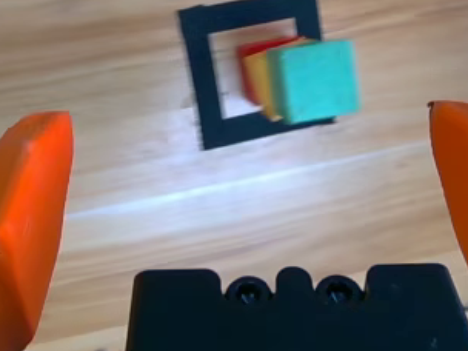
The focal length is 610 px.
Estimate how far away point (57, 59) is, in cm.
42.3
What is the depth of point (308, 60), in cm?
32.1
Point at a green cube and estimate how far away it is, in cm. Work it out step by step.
Location: (314, 76)
Endpoints: (308, 44), (320, 118)
Apparent size = √((320 - 308)² + (118 - 44)²) = 75 px
Actual size ≈ 4.0 cm
Depth = focal length × actual size / apparent size = 610 × 4.0 / 75 = 32.5 cm
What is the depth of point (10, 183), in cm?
10.3
